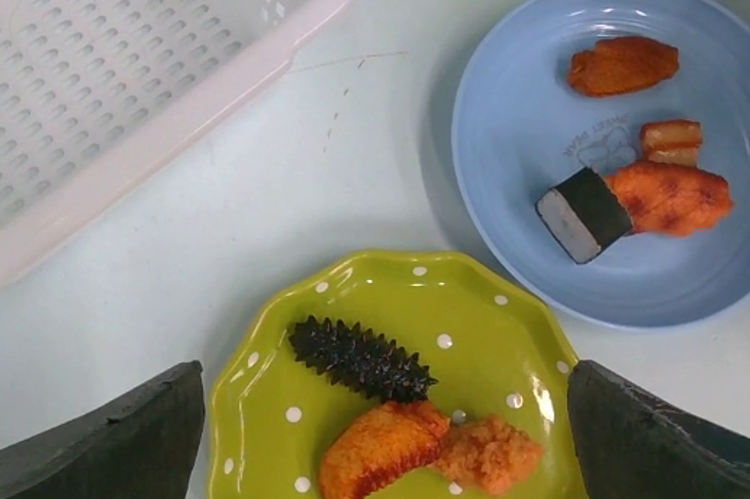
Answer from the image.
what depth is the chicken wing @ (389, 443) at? It's roughly 282 millimetres from the lens.
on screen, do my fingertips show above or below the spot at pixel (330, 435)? The fingertips appear above the spot at pixel (330, 435) in the photo.
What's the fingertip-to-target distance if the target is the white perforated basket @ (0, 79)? Looks like 306 millimetres.
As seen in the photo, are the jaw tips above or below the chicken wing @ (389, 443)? The jaw tips appear above the chicken wing @ (389, 443) in the photo.
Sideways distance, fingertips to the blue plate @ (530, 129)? Probably 81 millimetres right.
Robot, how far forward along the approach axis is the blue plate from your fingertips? About 222 millimetres along the axis.
